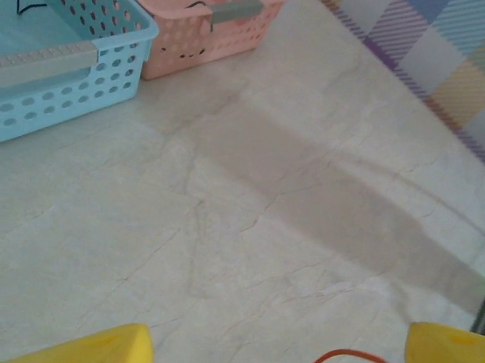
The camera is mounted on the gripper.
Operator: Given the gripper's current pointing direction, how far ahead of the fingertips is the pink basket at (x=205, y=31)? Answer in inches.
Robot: 13.3 in.
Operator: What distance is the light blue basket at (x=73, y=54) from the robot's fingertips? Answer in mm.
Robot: 247 mm.
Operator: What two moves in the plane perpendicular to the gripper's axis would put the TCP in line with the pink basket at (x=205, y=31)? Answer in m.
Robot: Left by 0.073 m, up by 0.085 m.
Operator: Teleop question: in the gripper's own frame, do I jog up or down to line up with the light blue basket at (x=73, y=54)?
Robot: Up.
